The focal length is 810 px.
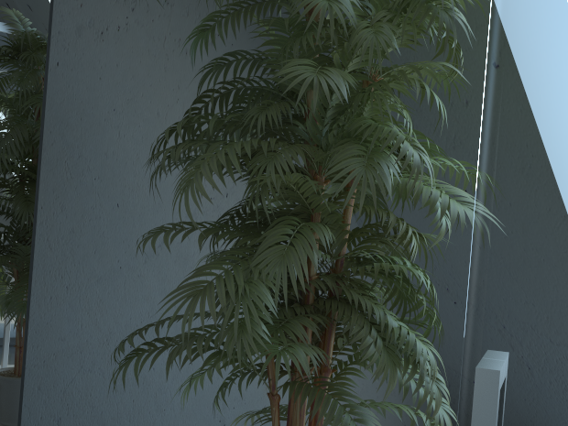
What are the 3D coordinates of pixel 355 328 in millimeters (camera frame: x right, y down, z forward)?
(172, 276, 1935)

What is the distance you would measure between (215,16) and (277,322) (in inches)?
34.0

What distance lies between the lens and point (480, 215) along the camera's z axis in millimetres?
474

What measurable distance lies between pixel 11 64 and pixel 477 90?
5.04 feet

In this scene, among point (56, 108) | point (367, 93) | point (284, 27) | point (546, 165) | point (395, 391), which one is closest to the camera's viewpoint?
point (546, 165)

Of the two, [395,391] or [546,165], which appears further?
[395,391]

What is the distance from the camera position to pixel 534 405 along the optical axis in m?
0.46

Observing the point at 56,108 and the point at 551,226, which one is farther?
the point at 56,108

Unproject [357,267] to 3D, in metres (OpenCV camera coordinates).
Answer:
(0.19, 0.14, 2.12)

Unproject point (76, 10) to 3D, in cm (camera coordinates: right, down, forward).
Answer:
(-71, -69, 282)

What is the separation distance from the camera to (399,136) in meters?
1.74

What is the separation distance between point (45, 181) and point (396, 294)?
1.28m

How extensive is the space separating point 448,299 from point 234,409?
1.00 meters

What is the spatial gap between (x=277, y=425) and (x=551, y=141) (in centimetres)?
177

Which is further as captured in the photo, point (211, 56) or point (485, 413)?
point (211, 56)

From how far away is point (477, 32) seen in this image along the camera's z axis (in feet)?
8.26

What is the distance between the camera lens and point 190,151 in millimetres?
2083

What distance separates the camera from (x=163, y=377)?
121 inches

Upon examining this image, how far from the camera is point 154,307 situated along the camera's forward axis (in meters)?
3.04

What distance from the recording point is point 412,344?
189 cm

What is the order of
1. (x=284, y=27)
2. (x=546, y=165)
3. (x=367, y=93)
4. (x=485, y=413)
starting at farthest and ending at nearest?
(x=284, y=27)
(x=367, y=93)
(x=546, y=165)
(x=485, y=413)

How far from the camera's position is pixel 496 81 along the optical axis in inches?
18.7

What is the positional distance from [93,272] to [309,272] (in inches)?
43.8
